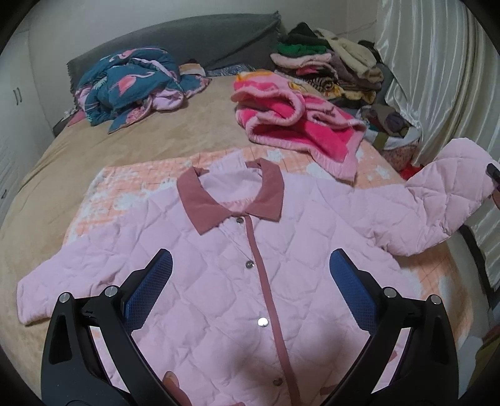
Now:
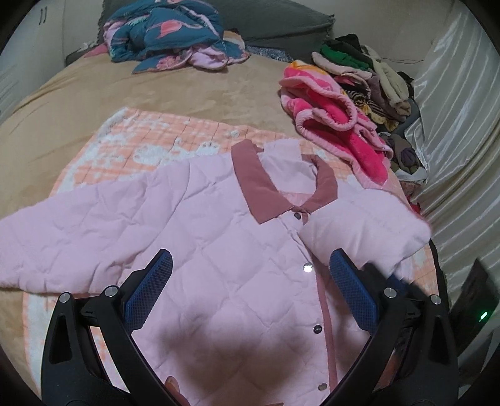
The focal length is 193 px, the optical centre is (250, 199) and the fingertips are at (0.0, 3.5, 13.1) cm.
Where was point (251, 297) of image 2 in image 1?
[196, 296]
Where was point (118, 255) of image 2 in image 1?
[103, 277]
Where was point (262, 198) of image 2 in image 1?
[201, 214]
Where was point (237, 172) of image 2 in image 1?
[182, 197]
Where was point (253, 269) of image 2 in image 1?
[197, 273]
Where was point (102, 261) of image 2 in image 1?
[94, 283]
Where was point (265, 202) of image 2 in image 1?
[204, 216]
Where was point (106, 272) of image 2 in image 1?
[97, 288]
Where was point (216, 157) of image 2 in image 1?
[168, 190]
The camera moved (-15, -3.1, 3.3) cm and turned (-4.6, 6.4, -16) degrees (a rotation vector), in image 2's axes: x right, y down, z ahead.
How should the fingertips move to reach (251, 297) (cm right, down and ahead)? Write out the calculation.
Match in image 1: (196, 296)
Lens distortion: too large to triangulate
Depth ≈ 22.7 cm
Right of the camera ≈ 0.2 cm
Down from the camera ≈ 12.8 cm
From the fingertips = (right, down, depth) − fingertips = (0.2, 12.8, 22.7) − (0.0, 3.5, 13.1) = (0.2, 9.3, 9.6) cm
Between the fingers? no
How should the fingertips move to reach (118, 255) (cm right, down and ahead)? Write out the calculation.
Match in image 1: (103, 277)
Lens distortion: too large to triangulate
Depth ≈ 19.2 cm
Right of the camera ≈ -16.5 cm
Down from the camera ≈ 7.1 cm
From the fingertips = (right, down, depth) − fingertips = (-16.5, 7.1, 19.2) − (0.0, 3.5, 13.1) = (-16.5, 3.6, 6.1) cm
Between the fingers? no
